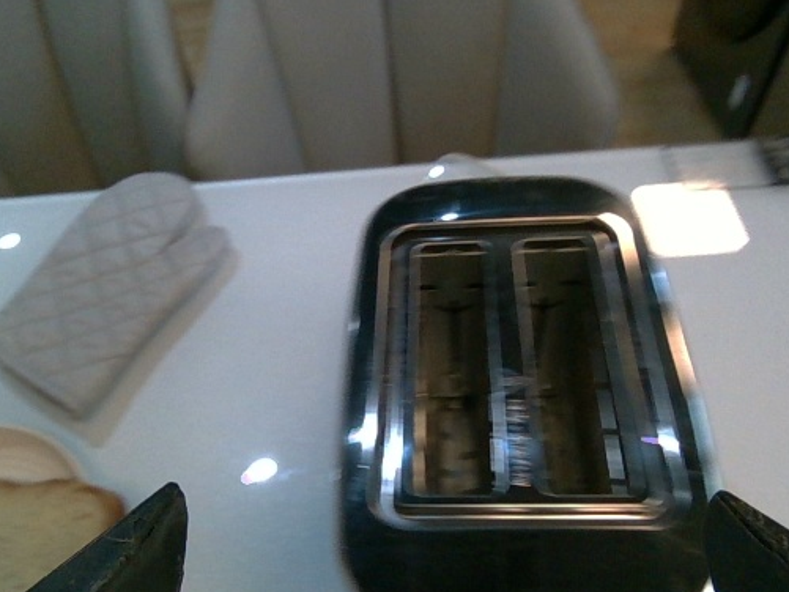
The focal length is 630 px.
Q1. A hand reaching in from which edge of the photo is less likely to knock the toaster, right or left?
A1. left

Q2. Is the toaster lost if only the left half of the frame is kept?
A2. yes

